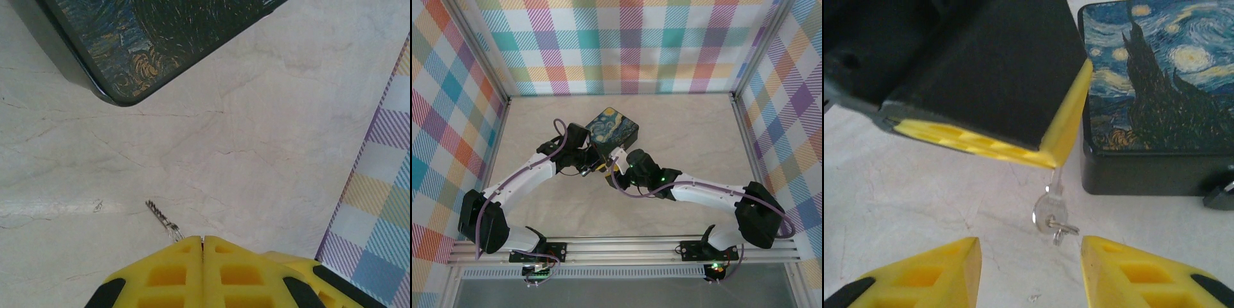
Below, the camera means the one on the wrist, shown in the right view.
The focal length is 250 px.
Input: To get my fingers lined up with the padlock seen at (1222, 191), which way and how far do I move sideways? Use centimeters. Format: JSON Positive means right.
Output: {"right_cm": 15.1}
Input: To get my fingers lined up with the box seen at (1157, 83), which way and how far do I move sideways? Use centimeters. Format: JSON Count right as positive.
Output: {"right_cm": 10.0}
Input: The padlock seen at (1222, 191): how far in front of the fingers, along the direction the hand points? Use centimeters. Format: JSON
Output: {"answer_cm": 9.4}
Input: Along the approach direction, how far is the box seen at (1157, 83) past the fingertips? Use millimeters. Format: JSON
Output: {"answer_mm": 131}
